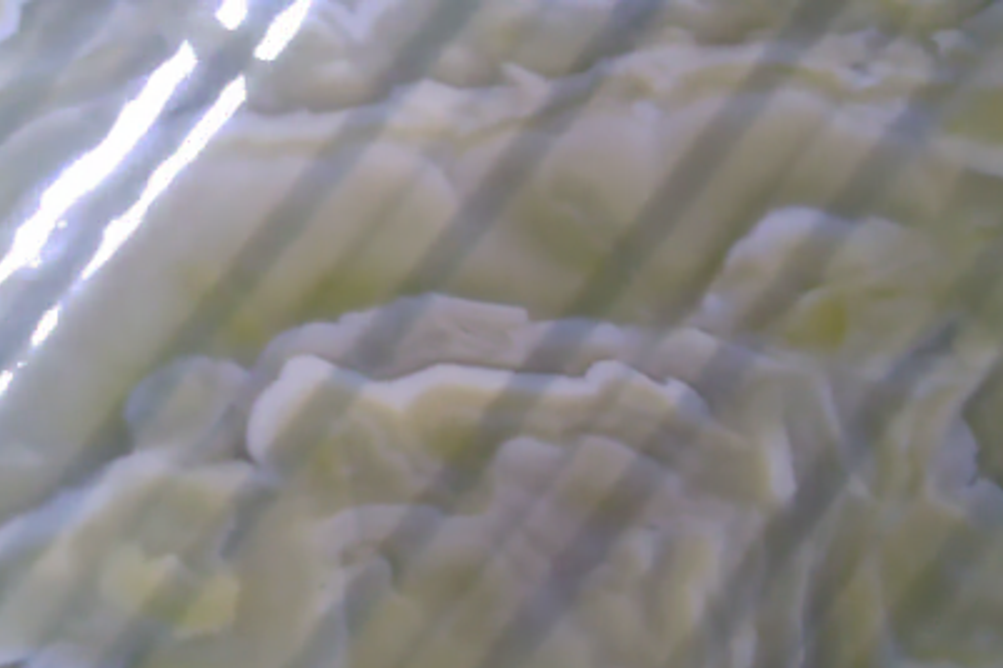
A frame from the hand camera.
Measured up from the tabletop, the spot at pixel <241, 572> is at 0.0 cm.
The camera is 29.1 cm above the tabletop.
